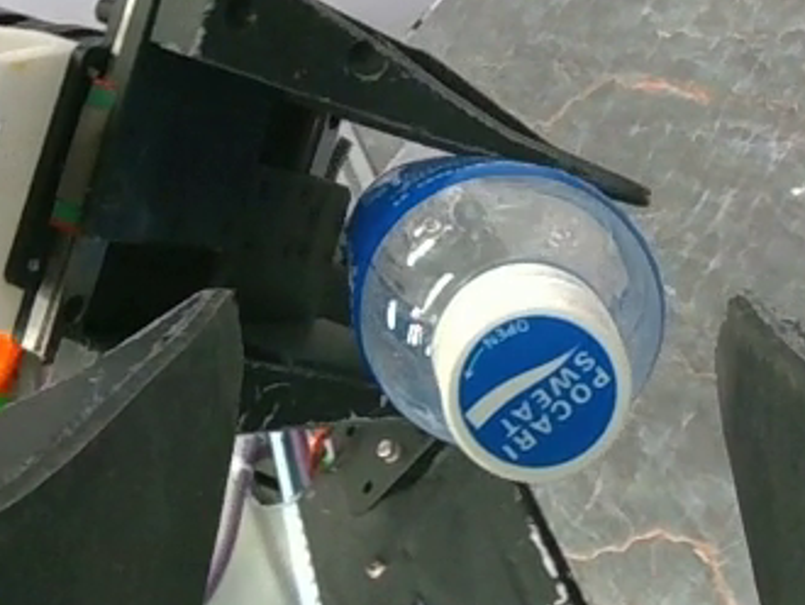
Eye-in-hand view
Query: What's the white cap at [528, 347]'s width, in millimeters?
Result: Approximately 29mm.
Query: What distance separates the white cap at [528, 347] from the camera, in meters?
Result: Approximately 0.159m.
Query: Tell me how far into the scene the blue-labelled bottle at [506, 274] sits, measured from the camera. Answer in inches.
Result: Approximately 6.8in.
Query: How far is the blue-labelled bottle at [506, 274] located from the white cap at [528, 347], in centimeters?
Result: Approximately 1.7cm.
